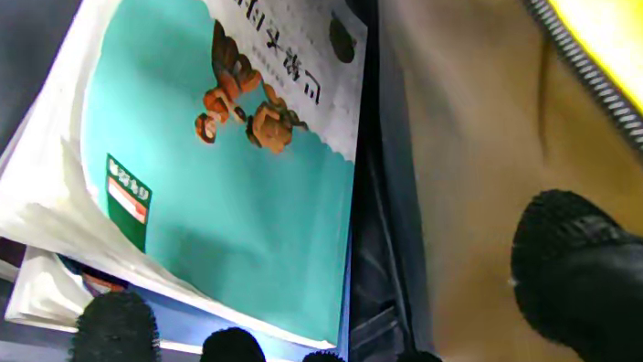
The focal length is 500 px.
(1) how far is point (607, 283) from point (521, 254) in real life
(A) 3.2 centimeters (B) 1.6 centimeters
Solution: B
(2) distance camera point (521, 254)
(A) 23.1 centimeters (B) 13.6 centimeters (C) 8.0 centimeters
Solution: C
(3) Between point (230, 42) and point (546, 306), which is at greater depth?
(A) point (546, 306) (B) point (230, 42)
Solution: B
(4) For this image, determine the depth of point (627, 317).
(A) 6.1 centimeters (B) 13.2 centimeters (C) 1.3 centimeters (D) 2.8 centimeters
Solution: A
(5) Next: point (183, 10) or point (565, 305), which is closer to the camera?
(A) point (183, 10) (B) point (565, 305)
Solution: B
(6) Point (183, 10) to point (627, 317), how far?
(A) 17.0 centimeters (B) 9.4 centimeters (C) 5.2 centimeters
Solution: A
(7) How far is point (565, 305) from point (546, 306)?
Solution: 0.4 centimeters.
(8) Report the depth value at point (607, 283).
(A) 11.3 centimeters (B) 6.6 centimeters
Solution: B
